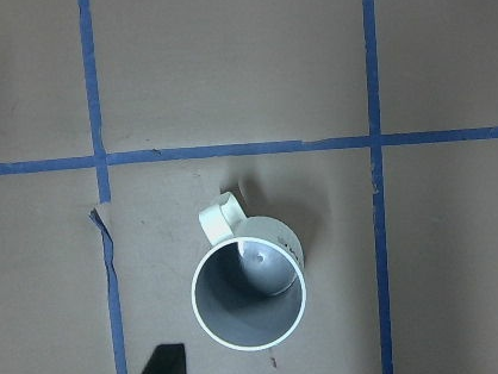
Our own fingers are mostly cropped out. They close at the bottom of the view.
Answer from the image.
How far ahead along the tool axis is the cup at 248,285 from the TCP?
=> 319 mm
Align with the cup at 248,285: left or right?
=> left
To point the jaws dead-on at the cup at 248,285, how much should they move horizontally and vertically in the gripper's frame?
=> 66 mm to the left, then 88 mm down
